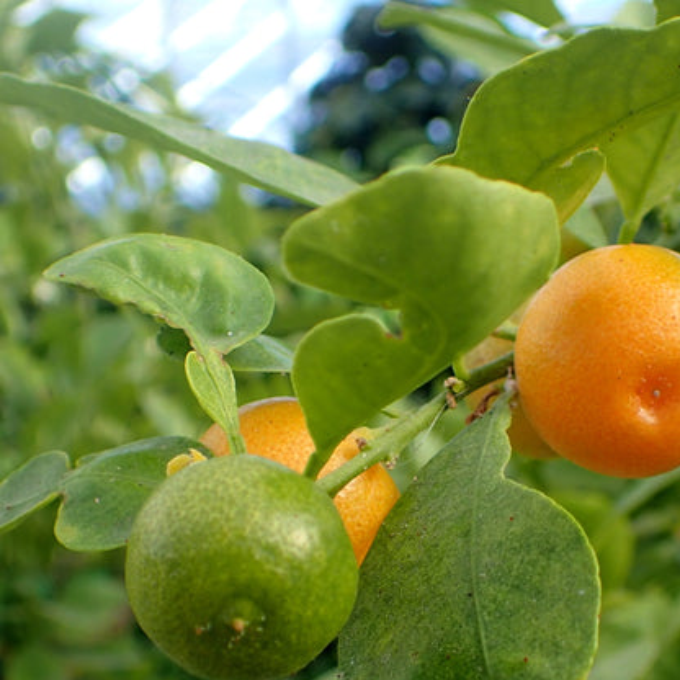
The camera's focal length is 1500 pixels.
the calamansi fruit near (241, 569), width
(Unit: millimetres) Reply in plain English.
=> My estimate is 32mm.
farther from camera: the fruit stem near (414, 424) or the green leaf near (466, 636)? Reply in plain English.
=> Probably the fruit stem.
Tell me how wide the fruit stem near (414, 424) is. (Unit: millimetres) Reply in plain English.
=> My estimate is 3mm.
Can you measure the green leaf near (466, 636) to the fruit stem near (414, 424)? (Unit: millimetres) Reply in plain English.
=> The distance is about 45mm.
